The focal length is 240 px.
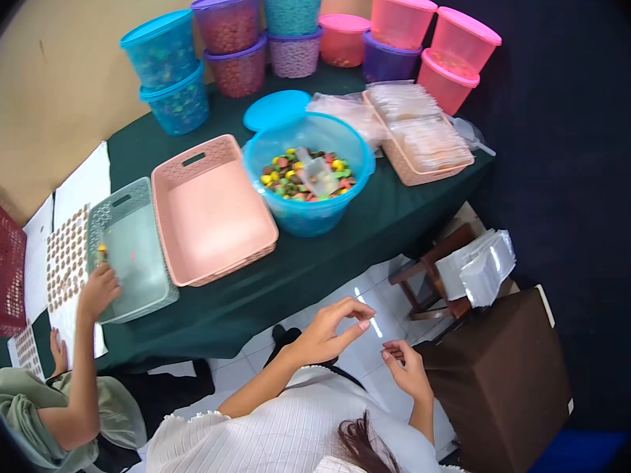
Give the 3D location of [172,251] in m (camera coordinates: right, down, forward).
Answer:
(-0.331, 0.036, 0.490)

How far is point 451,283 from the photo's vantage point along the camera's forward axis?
29.13 inches

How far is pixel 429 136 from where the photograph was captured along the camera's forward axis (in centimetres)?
52.9

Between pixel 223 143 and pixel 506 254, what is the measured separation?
3.250ft

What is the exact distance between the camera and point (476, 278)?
2.087ft

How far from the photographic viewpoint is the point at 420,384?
0.31 metres

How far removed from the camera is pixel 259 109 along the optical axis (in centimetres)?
62.4

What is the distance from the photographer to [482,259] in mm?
666

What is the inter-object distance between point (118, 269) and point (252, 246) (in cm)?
38.5

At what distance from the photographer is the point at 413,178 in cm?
55.2

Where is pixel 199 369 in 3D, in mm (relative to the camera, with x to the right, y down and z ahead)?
(-621, 721, 1050)

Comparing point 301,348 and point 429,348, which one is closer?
point 301,348

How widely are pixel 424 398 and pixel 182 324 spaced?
48.7 centimetres

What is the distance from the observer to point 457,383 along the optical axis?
66.6cm

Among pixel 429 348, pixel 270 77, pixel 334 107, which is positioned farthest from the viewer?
pixel 429 348

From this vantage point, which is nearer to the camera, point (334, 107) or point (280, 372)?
point (280, 372)

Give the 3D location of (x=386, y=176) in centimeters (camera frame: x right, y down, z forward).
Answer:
(18.2, -15.4, 59.4)

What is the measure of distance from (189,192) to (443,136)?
0.68 metres

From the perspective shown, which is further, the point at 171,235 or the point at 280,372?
the point at 171,235

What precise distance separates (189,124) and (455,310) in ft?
3.65

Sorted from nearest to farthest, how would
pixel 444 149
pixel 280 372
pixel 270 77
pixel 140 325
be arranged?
1. pixel 280 372
2. pixel 140 325
3. pixel 444 149
4. pixel 270 77

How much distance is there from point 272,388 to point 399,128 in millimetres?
615

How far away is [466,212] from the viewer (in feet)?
3.07
